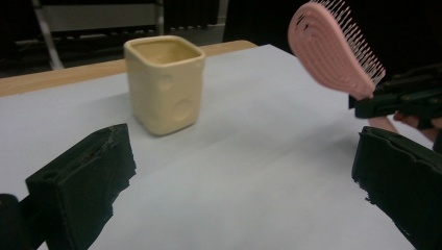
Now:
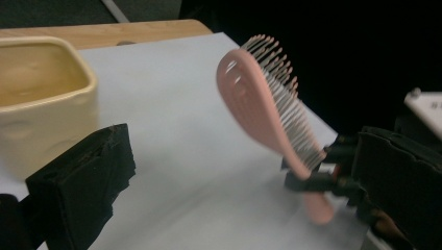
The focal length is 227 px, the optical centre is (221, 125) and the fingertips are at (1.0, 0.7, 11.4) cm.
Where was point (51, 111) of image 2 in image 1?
[183, 70]
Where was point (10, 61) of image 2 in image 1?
[149, 55]
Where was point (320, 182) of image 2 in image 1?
[386, 104]
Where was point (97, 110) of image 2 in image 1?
[202, 79]
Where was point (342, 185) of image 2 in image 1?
[406, 99]
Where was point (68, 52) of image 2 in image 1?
[181, 44]
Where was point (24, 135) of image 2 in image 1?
[167, 88]
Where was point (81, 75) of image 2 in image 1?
[194, 53]
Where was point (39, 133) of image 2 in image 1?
[174, 88]
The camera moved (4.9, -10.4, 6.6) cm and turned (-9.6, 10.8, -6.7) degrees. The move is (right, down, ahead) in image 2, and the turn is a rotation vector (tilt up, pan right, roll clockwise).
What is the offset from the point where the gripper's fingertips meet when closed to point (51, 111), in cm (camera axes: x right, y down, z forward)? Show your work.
Same point in image 1: (183, 70)
Lens distortion: small
Corrected for the turn = (183, 70) rotated by (9.6, -10.8, 6.7) degrees = (143, 16)
Shift in y = 16 - 111 = -95 px
Pixels from centre = 16 - 125 = -109 px
Depth = (focal length × move down - pixels from centre × move ahead) / shift = (227 × (-10.4) - (-109) × 6.6) / (-95) = (-2360.8 - (-719.4)) / (-95) = -1641.4 / (-95) = 17.3 cm
Right of the camera ≈ -13.1 cm
Down from the camera ≈ -1.0 cm
Offset = (right, down, depth) - fingertips = (-13.1, -1.0, 17.3) - (1.0, 0.7, 11.4) = (-14.1, -1.7, 5.9) cm
Is that point where the fingertips would close? no
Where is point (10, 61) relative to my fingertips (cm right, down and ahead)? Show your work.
Same point in image 1: (149, 55)
Lens distortion: small
Corrected for the turn = (149, 55) rotated by (9.6, -10.8, 6.7) degrees = (103, -10)
Shift in x = 103 - 10 = 93 px
Pixels from centre = 103 - 221 = -118 px
Depth = (focal length × move right - pixels from centre × move ahead) / shift = (227 × 4.9 - (-118) × 6.6) / 93 = (1112.3 - (-778.8)) / 93 = 1891.1 / 93 = 20.3 cm
Right of the camera = (x - centre x) × depth / focal length = (10 - 221) × 20.3 / 227 = -18.9 cm
Down from the camera = (y - centre y) × depth / focal length = (61 - 125) × 20.3 / 227 = -5.7 cm
Offset = (right, down, depth) - fingertips = (-18.9, -5.7, 20.3) - (1.0, 0.7, 11.4) = (-19.9, -6.4, 8.9) cm
Is that point where the fingertips would close? no
